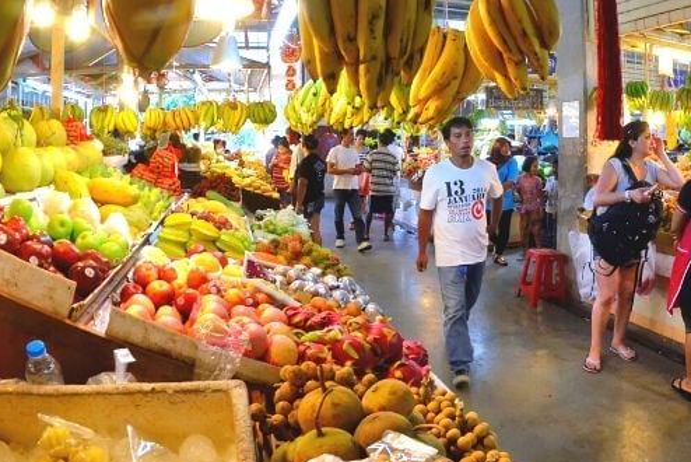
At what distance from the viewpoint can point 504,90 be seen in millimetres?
1782

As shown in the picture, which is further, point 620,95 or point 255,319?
point 255,319

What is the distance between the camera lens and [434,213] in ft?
15.0

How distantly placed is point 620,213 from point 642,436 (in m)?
1.67

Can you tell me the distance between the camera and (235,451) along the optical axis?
144 cm

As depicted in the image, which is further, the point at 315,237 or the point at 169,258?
the point at 315,237

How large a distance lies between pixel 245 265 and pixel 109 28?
95.8 inches

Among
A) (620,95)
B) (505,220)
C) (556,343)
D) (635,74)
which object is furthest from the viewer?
(635,74)

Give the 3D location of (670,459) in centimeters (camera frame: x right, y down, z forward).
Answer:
(182, 127, 354)

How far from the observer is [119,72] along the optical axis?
10.6m

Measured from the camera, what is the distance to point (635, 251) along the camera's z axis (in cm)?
476

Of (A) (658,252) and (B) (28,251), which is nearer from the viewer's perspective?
(B) (28,251)

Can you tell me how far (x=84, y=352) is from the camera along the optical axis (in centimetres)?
189

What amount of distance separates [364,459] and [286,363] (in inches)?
27.5

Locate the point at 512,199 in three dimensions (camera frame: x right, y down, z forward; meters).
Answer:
(2.70, -0.52, 9.91)

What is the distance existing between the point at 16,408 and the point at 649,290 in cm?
507

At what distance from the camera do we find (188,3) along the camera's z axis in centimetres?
124

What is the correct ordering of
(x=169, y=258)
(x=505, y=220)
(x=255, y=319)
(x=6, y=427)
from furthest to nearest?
1. (x=505, y=220)
2. (x=169, y=258)
3. (x=255, y=319)
4. (x=6, y=427)

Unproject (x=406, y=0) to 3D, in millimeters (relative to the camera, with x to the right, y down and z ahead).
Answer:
(145, -551, 1430)

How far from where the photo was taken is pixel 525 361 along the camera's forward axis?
503 cm

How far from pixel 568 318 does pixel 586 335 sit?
48cm

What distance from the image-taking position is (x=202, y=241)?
4150 millimetres

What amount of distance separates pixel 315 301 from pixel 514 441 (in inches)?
64.6
